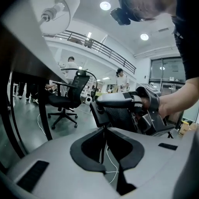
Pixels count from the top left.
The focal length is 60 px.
Checking: how far is the black office chair at (72, 90) from my camera right now?

0.85 m

Estimate how far from the lens the surface at (89, 102) is.

2.84 m

What is the distance between the camera and the surface at (89, 104)?

2.90 m

Is the surface at (132, 55) set back farther from the camera than the surface at (110, 56)?

Yes

